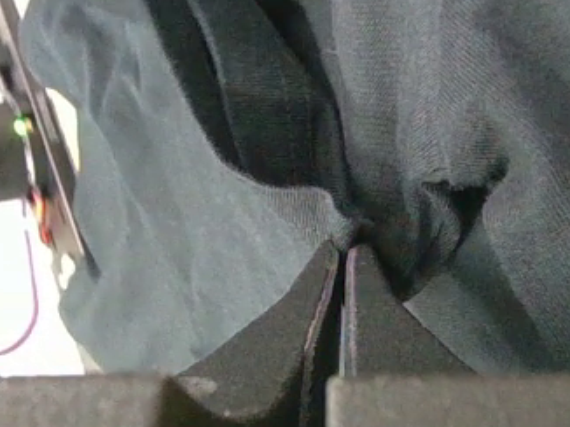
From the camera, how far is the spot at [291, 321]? Roughly 4.0 inches.
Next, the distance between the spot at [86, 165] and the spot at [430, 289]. Roughly 9.9 inches.
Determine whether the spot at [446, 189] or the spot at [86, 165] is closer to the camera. The spot at [446, 189].
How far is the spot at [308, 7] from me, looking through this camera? Roughly 6.8 inches.
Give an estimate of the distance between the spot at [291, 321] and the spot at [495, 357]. Roughly 2.5 inches.
